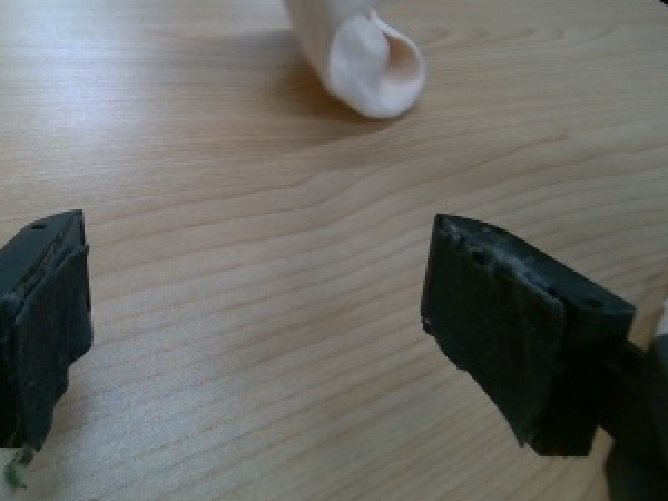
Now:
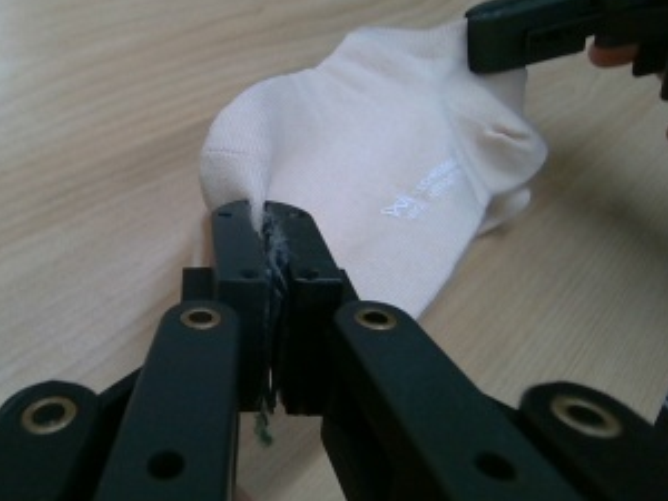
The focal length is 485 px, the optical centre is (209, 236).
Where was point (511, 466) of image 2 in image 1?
on the gripper
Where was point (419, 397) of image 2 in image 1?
on the gripper
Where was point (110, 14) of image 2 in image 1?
[418, 127]
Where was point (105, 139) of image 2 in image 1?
hidden
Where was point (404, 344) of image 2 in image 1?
on the gripper
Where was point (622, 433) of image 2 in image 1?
on the gripper
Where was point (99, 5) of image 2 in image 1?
[406, 116]
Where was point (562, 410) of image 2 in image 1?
on the gripper
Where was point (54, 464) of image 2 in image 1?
on the gripper
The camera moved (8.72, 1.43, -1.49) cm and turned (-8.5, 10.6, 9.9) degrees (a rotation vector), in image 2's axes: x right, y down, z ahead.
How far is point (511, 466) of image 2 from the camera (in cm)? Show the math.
Match in image 1: it moves with the camera, so can't triangulate
Depth by eye ≈ 4.8 cm
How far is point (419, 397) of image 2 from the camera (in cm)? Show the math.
Match in image 1: it moves with the camera, so can't triangulate
Depth by eye ≈ 5.7 cm
